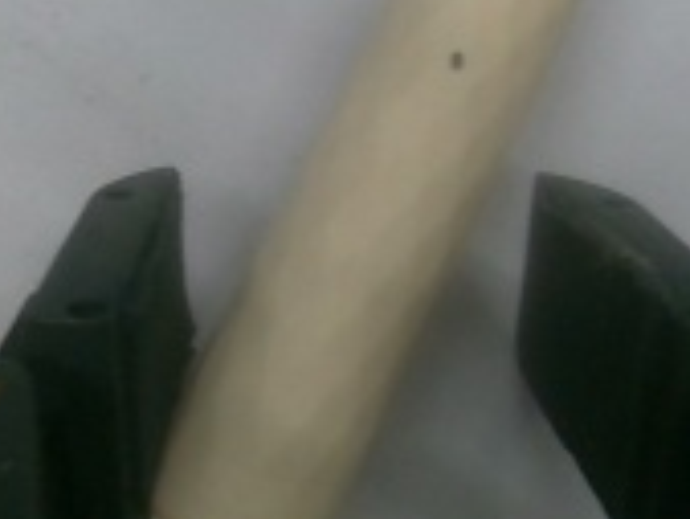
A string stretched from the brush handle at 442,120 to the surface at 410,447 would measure 4.0cm.
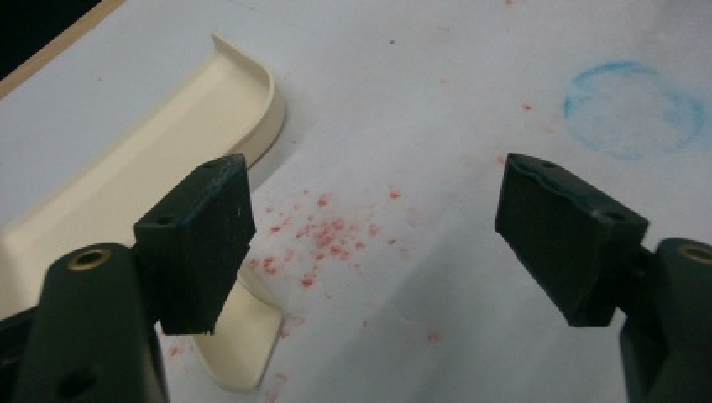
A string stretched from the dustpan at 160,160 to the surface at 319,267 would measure 12.5cm.
